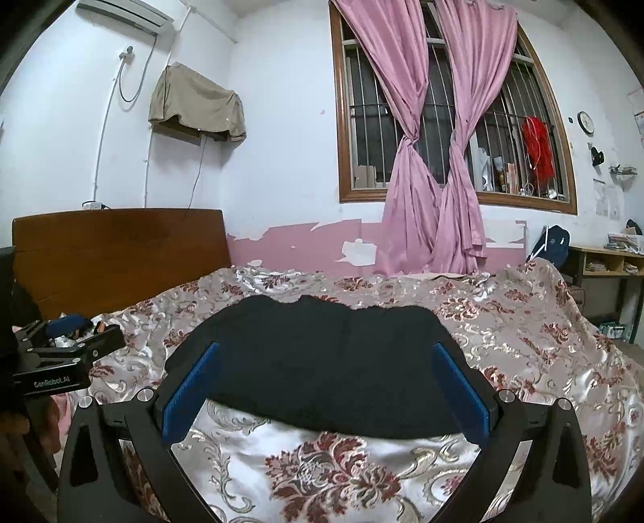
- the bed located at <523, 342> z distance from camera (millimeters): 440
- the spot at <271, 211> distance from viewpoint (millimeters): 1657
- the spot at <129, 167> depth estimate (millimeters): 935
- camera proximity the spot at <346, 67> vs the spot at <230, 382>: spot at <230, 382>
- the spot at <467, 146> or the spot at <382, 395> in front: spot at <382, 395>
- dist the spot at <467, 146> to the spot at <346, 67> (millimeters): 1018
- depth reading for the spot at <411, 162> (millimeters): 1324
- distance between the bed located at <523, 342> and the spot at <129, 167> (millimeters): 1773
